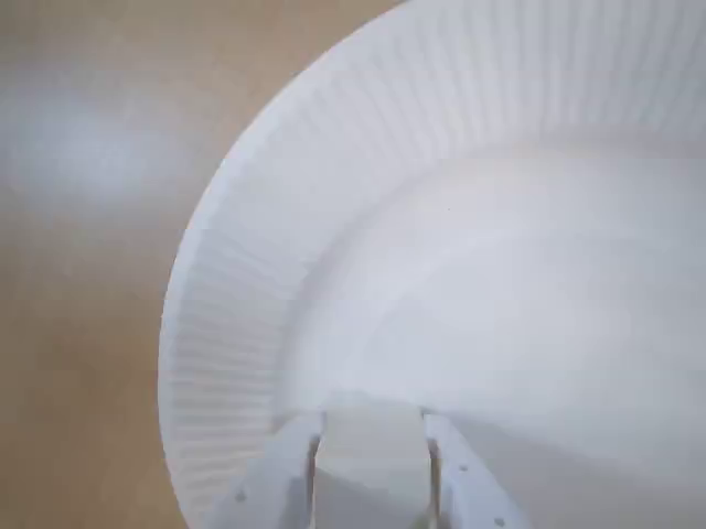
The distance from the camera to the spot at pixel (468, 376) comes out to 10 cm.
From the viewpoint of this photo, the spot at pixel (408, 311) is 11 cm away.
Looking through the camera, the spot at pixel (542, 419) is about 10 cm away.
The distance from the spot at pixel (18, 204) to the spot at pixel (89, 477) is 11 cm.
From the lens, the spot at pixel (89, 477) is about 15 cm away.
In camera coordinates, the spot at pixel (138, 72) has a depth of 13 cm.
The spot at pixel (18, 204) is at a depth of 15 cm.
